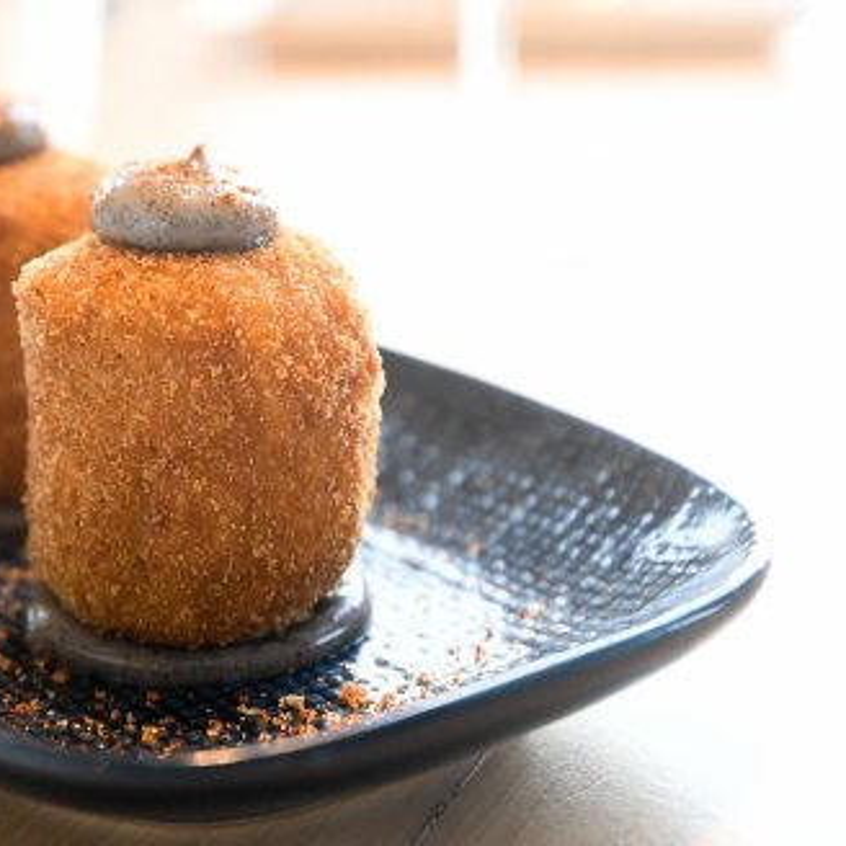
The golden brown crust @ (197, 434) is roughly four centimetres across.
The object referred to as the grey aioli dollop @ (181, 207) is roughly two centimetres long.
